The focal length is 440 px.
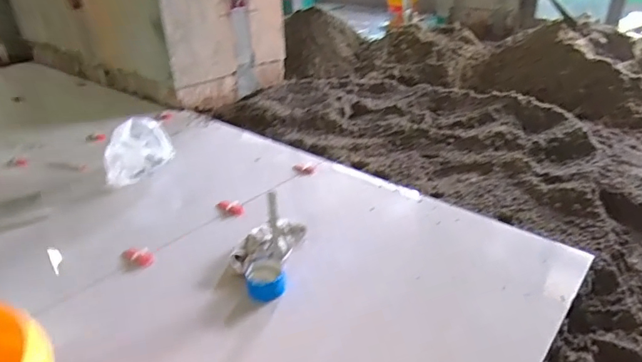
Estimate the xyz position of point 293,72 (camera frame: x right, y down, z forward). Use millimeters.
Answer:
(-143, -552, 2242)

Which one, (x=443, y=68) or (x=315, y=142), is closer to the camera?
(x=315, y=142)

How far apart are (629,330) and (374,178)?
679mm

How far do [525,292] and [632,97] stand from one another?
1.446 meters

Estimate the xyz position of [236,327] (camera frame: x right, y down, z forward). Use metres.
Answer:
(-0.149, 0.258, 0.769)

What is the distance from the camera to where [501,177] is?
1288 mm

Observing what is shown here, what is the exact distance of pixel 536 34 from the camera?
7.335ft

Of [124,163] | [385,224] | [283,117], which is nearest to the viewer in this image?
[385,224]

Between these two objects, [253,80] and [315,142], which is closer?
[315,142]

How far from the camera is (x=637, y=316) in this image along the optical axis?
2.743ft

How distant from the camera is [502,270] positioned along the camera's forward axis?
2.960ft

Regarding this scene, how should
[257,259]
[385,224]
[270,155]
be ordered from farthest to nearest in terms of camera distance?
[270,155] > [385,224] > [257,259]

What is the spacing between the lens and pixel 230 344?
0.744 m

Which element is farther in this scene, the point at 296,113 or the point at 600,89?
the point at 600,89

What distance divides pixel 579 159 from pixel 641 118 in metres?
0.646

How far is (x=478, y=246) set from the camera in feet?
3.155

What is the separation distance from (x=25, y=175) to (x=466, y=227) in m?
1.237

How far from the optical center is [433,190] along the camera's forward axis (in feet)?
3.982

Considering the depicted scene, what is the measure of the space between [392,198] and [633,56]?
1706 millimetres

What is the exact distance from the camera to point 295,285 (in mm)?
869

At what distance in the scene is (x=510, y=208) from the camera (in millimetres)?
1116

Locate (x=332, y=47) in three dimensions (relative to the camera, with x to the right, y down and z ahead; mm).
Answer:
(63, -722, 2379)

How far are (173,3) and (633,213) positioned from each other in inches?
63.92
